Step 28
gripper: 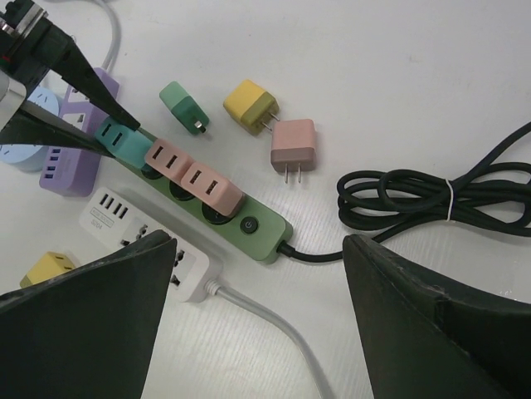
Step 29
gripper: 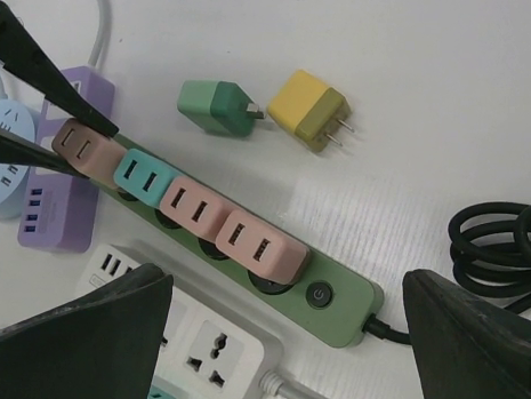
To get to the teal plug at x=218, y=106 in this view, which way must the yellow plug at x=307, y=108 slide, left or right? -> Left
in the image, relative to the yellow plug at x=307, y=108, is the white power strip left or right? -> Left
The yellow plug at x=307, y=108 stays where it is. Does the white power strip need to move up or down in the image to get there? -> Up
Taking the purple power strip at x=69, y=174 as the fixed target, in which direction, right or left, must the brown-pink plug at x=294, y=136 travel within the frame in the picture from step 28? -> Left
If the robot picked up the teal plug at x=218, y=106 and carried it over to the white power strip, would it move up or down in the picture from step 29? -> Down
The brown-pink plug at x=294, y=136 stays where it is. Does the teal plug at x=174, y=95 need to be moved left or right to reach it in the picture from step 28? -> Right
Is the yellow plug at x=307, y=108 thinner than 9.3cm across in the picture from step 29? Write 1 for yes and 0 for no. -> 1
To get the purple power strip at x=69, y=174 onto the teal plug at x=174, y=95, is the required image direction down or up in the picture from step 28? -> Up
